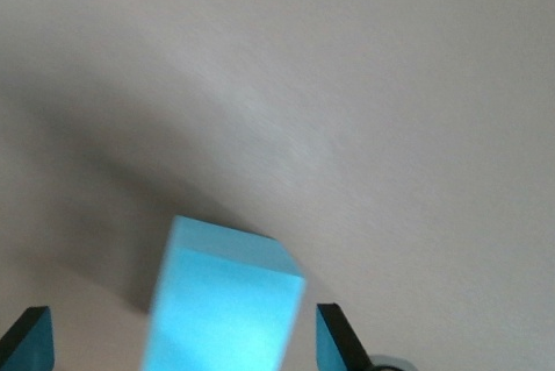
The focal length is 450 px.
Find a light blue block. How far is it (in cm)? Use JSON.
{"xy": [229, 287], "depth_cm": 18.6}
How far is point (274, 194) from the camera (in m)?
0.251
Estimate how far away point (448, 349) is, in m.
0.266
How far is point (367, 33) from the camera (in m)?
0.248
